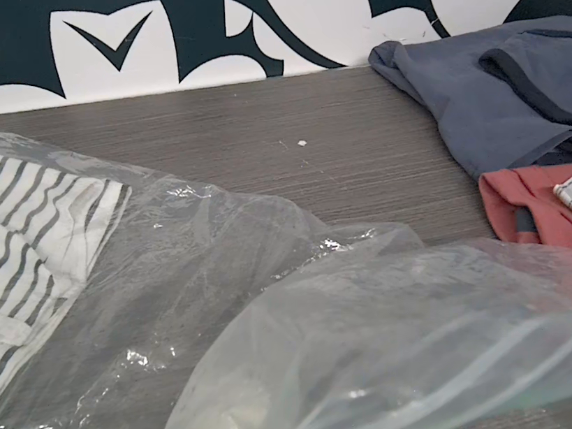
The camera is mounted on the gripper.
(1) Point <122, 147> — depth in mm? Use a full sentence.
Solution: Looking through the camera, point <122, 147> is about 421 millimetres away.
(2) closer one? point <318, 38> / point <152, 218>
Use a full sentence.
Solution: Between point <152, 218> and point <318, 38>, the nearer to the camera turns out to be point <152, 218>.
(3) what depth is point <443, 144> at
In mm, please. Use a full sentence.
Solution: In this image, the depth of point <443, 144> is roughly 457 millimetres.
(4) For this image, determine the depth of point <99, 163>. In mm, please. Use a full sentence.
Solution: The distance between the lens and point <99, 163> is 402 millimetres.
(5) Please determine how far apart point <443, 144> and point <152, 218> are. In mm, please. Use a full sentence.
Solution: The real-world distance between point <443, 144> and point <152, 218> is approximately 272 millimetres.
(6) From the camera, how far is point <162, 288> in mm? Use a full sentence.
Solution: The estimated depth of point <162, 288> from the camera is 311 millimetres.
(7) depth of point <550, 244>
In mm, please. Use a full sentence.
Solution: The picture puts point <550, 244> at a depth of 343 millimetres.
